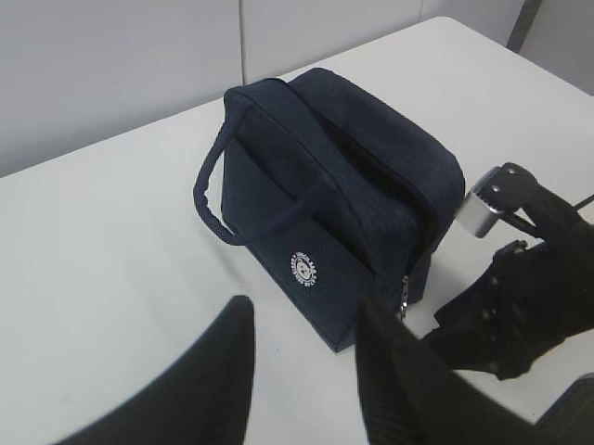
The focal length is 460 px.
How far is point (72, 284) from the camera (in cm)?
47.6
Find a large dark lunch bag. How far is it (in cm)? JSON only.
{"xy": [343, 199], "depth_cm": 33.2}
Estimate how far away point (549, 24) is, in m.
1.097
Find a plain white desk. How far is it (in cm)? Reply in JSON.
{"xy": [111, 240], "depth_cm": 51.4}
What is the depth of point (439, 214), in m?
0.353
